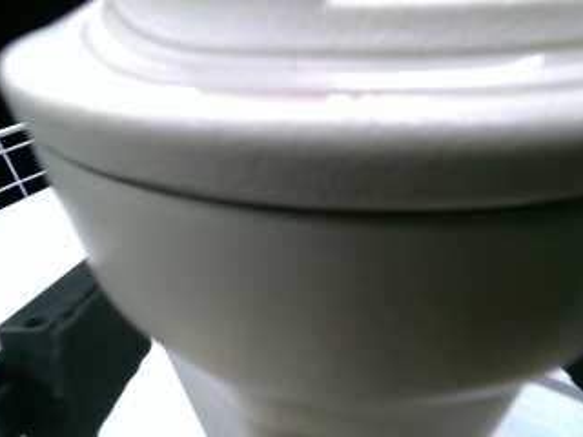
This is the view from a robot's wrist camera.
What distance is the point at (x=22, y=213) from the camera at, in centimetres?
30.0 centimetres from the camera.
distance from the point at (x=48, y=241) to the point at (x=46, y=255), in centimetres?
Looks like 1.7 centimetres.
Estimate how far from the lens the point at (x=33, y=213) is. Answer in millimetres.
Roughly 299 millimetres.
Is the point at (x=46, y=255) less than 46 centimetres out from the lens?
Yes
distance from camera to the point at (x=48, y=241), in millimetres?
I'd estimate 271 millimetres.
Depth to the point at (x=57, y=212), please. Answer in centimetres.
30.0 centimetres, roughly.
